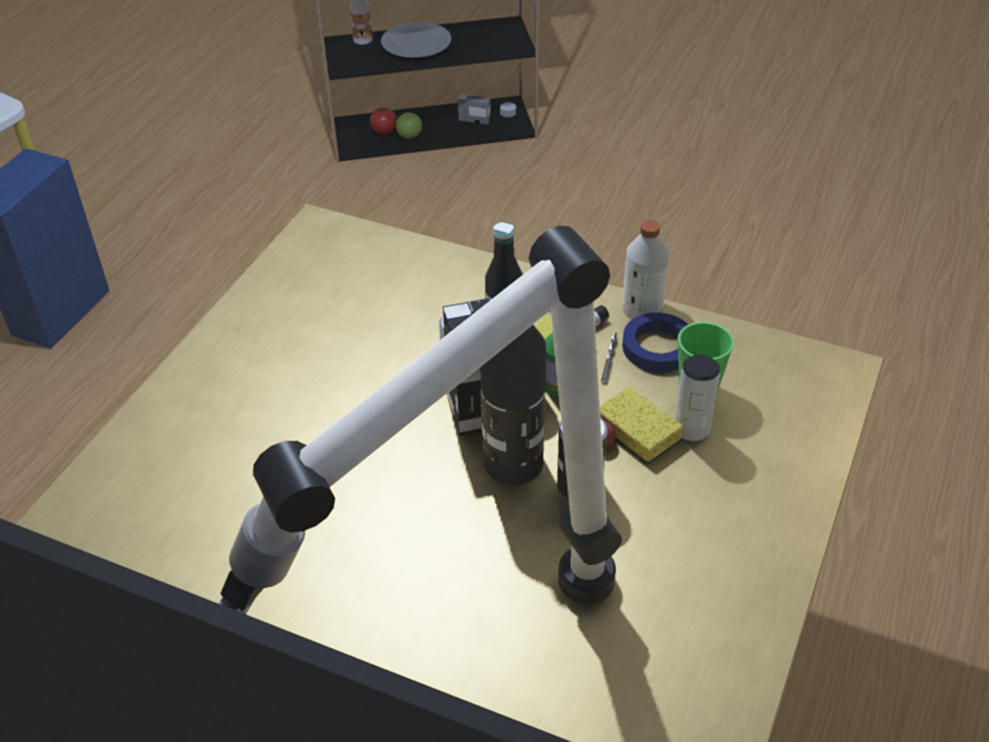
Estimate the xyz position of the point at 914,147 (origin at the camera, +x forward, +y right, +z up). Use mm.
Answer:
(3361, 1177, 627)

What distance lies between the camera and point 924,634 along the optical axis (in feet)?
7.325

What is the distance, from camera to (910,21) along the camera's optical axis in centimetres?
386.4

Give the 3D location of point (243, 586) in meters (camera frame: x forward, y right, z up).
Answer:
(1.167, -0.244, -0.210)

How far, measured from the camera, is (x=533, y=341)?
5.087 feet

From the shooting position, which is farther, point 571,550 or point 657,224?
point 657,224

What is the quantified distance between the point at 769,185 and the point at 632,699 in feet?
6.816

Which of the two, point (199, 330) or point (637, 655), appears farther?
point (199, 330)

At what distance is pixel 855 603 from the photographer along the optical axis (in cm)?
228.4

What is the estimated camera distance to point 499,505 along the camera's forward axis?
1.684m

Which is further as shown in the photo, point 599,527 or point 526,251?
point 526,251

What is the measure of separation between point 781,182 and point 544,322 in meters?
1.575

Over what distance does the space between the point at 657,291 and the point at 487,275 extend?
0.288 m

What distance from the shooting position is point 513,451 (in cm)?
166.0

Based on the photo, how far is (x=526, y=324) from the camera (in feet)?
3.783

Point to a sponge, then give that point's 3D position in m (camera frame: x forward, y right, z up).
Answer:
(640,425), at (1.744, 0.213, -0.079)

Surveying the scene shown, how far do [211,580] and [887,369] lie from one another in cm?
172.6

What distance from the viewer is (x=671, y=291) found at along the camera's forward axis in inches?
115.66
